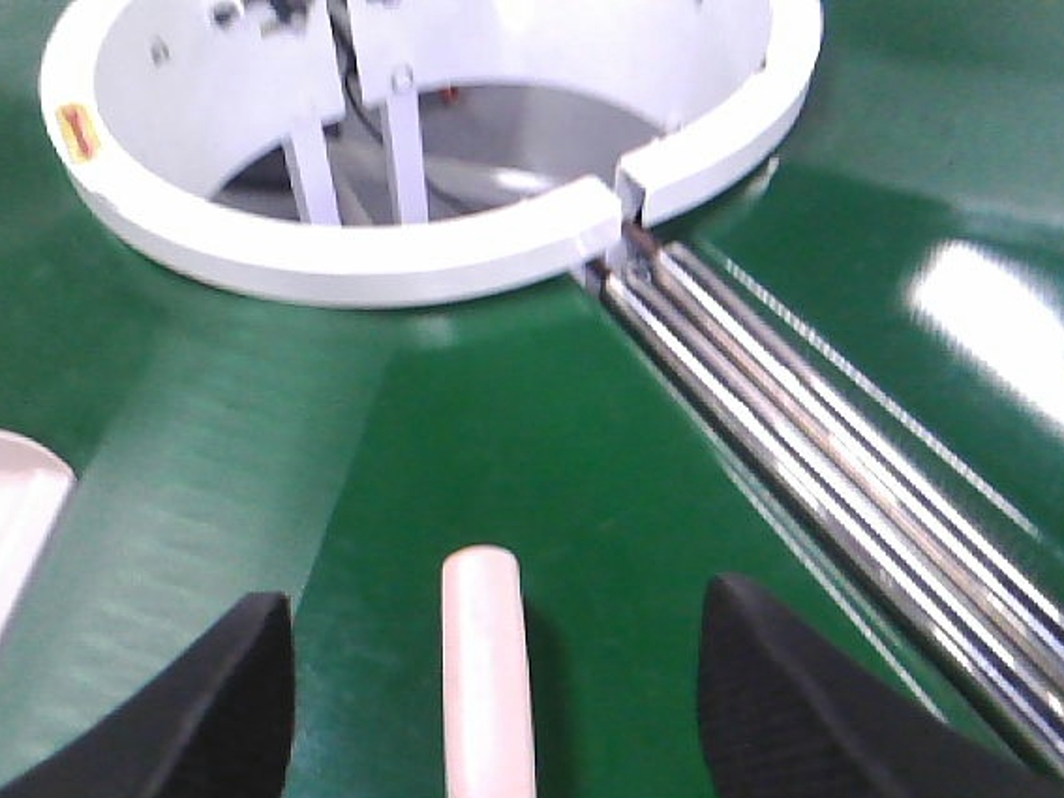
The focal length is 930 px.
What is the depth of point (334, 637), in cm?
48.4
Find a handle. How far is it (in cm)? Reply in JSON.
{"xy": [486, 695], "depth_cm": 40.1}
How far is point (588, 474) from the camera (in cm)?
54.5
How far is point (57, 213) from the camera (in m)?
0.706
